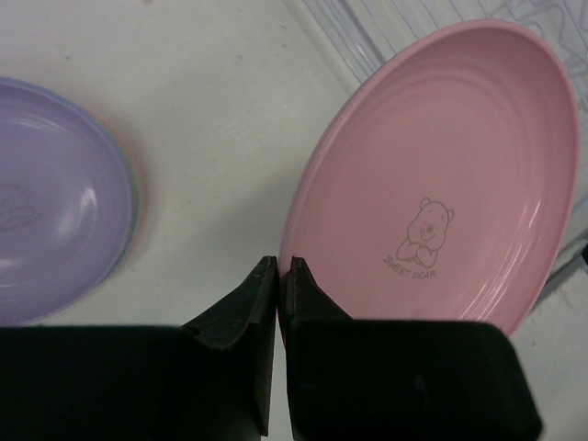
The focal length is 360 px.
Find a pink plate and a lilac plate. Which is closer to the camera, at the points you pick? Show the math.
Pink plate: pixel (429, 211), depth ~ 19.0 cm
Lilac plate: pixel (66, 183), depth ~ 35.2 cm
Comparison: 19.0 < 35.2
Closer to the camera: pink plate
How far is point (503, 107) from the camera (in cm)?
18.6
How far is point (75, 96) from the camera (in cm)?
34.8
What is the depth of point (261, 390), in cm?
9.4
